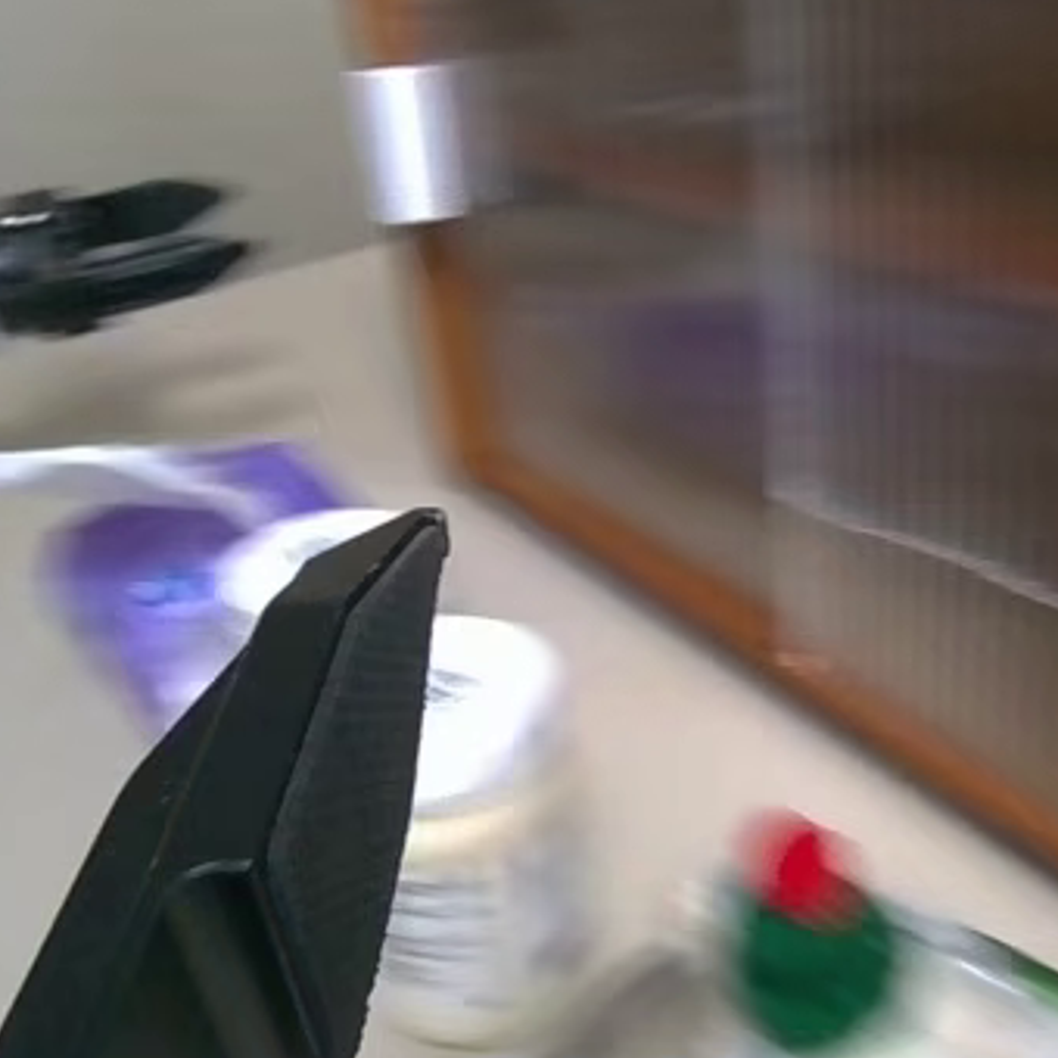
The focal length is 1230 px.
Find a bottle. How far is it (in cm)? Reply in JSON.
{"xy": [465, 823], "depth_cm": 25.2}
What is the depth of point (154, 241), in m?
0.535
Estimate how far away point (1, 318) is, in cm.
51.4
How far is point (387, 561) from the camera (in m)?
0.097
